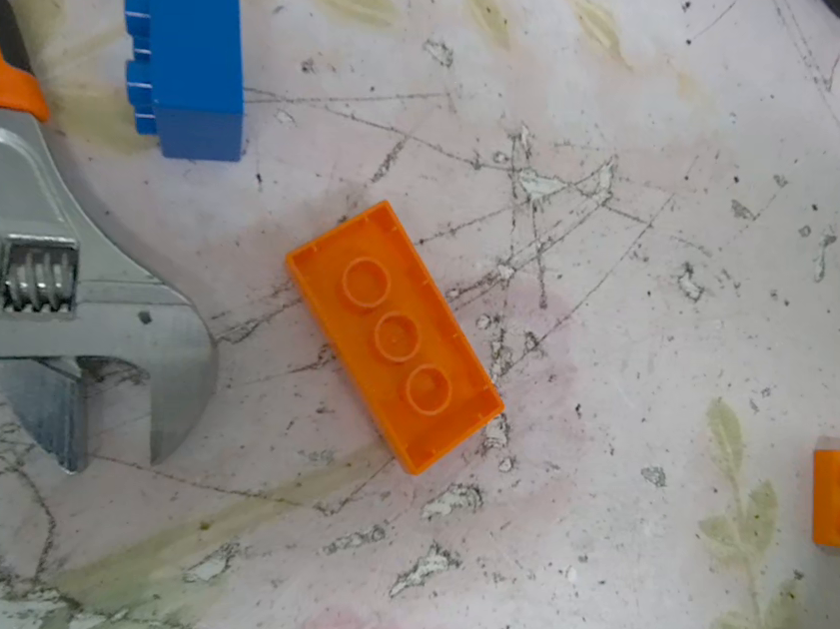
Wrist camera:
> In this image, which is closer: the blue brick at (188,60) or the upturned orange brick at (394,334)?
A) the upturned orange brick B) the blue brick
B
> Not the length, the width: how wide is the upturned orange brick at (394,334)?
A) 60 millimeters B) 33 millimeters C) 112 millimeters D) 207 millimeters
B
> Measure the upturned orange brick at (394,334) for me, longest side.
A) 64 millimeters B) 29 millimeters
A
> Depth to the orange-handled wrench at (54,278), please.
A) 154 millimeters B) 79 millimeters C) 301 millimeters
A
